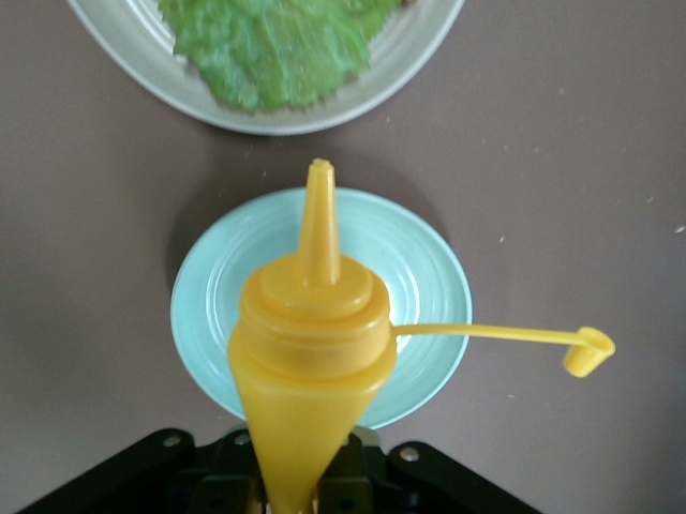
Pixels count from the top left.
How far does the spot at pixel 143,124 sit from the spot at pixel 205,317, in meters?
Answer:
That's roughly 0.129 m.
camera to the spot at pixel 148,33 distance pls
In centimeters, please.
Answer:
21.0 cm from the camera.
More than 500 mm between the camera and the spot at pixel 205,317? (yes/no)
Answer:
No.
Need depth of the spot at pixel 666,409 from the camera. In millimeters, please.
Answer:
The camera is 363 mm from the spot at pixel 666,409.
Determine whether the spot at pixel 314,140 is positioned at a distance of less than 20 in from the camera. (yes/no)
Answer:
Yes.
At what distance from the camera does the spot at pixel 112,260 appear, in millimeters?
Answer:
I'd say 279 mm.
